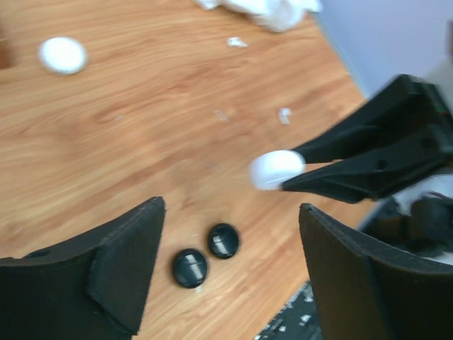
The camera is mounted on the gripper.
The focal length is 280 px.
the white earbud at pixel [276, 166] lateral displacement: right 3.7 centimetres
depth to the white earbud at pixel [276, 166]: 23.3 centimetres
